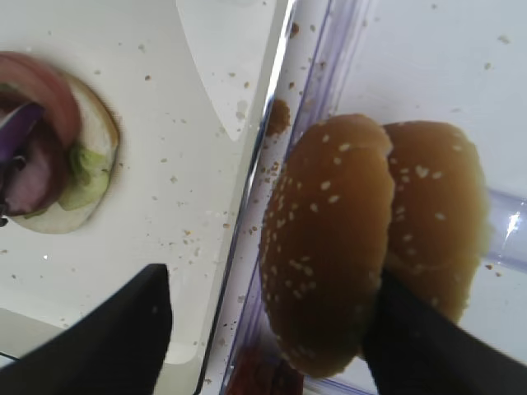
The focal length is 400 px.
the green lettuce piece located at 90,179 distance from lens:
7.9 inches
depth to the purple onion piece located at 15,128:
6.6 inches
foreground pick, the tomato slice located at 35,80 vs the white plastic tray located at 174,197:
The tomato slice
